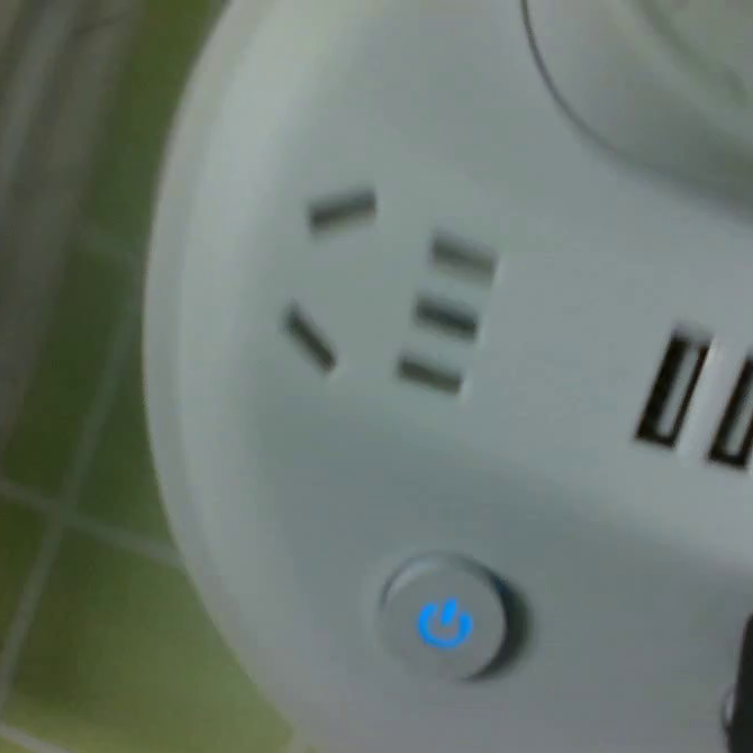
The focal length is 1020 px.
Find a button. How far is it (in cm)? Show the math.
Pixel: (442, 608)
Edges: (380, 617), (506, 617)
Apparent size = 506 - 380 = 126 px
Actual size ≈ 1.4 cm
Depth = focal length · actual size / apparent size = 1020 · 1.4 / 126 = 11.3 cm
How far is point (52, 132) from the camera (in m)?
0.139
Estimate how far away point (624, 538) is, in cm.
11.5
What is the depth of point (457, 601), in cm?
11.6
